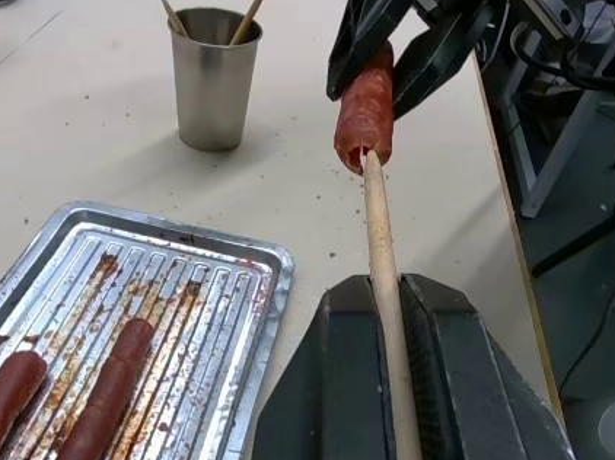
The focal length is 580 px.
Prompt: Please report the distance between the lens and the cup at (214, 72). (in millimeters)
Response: Approx. 396mm.

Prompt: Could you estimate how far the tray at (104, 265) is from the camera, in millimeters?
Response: Approx. 330mm.

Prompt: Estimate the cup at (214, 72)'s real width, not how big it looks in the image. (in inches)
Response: Approx. 2.1in.

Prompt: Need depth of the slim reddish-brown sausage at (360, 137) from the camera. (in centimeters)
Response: Approx. 15.0cm.

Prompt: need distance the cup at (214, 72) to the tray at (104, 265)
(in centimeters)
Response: Approx. 15.6cm.

